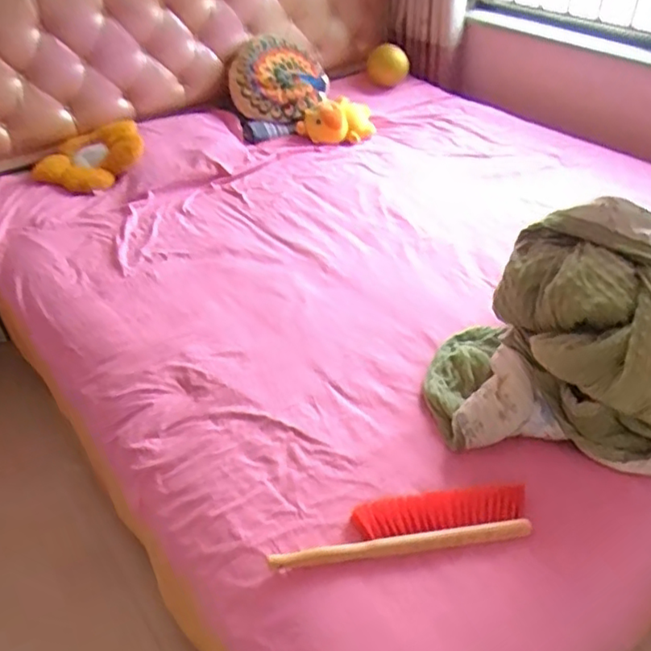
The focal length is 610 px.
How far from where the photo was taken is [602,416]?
41.10 inches

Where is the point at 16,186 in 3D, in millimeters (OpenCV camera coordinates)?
(-977, -440, 1916)

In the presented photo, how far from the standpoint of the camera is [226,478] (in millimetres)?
1074

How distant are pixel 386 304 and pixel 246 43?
1.332 m

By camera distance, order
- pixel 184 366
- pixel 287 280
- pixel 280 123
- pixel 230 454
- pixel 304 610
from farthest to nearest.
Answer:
pixel 280 123, pixel 287 280, pixel 184 366, pixel 230 454, pixel 304 610

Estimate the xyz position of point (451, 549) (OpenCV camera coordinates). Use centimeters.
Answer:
(19.2, 34.1, 92.3)

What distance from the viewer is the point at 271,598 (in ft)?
2.955

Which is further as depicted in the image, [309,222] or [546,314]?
[309,222]

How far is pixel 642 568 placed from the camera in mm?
923

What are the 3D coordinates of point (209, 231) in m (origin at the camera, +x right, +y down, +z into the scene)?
(-0.338, -0.274, 1.771)

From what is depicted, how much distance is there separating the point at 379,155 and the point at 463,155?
309 mm

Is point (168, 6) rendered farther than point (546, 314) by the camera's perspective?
Yes

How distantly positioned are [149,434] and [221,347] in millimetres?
251

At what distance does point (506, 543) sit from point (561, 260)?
49.4cm

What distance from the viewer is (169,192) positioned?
1.897m

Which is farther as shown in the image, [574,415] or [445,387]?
[445,387]

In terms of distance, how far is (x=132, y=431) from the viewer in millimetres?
1190

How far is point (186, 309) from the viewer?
143.7 centimetres

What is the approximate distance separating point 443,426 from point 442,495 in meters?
0.171

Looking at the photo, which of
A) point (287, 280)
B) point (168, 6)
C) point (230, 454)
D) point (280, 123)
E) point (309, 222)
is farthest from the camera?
point (280, 123)

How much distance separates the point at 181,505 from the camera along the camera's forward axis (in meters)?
1.042

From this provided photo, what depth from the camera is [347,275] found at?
1591 millimetres

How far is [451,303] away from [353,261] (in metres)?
0.303
